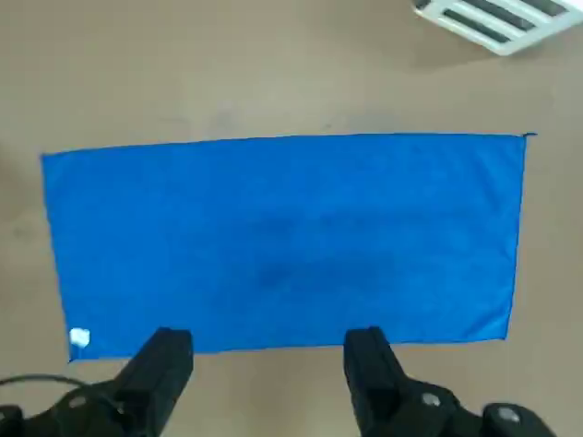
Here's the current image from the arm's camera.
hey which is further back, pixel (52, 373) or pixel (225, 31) pixel (52, 373)
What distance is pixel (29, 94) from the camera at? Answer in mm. 530 mm
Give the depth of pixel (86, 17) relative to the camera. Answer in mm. 514 mm
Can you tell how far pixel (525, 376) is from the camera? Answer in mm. 614 mm
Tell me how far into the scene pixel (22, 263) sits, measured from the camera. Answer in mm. 571 mm
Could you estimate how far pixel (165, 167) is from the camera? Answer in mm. 544 mm
